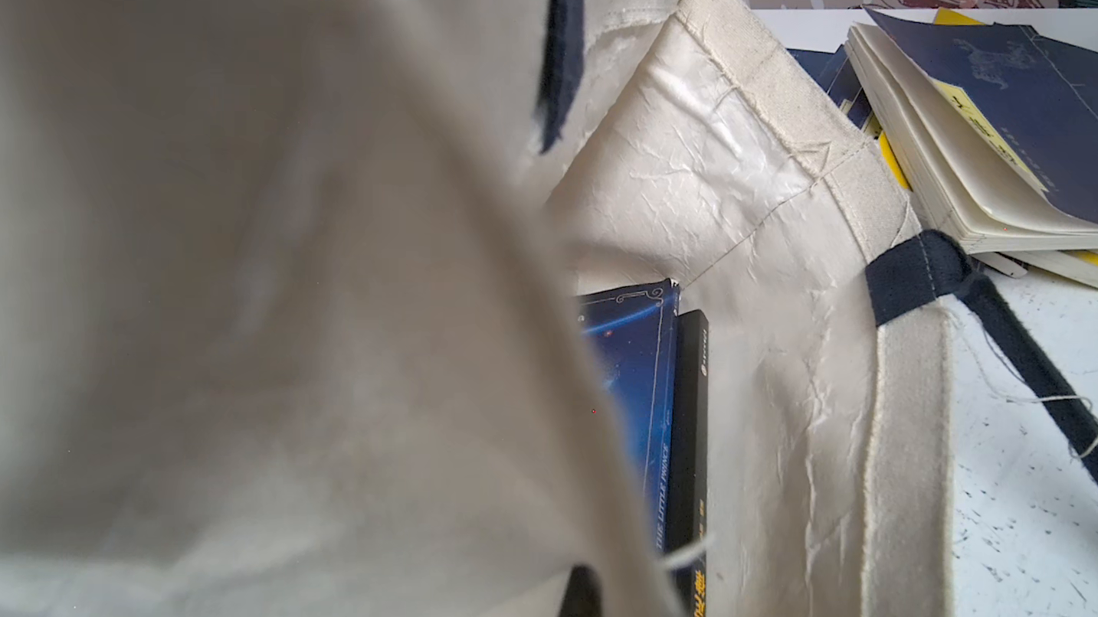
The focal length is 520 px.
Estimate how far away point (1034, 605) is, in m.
0.200
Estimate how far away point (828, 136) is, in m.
0.162
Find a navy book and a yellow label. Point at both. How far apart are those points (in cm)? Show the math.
Navy book: pixel (1039, 92), depth ≈ 32.8 cm
Yellow label: pixel (952, 92), depth ≈ 30.9 cm
Gap across the image ≈ 7.0 cm
Depth gap = 32.8 − 30.9 = 1.9 cm
Distance = √(gap across the image² + depth gap²) = √(7.0² + 1.9²) = 7.3 cm
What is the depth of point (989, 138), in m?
0.288
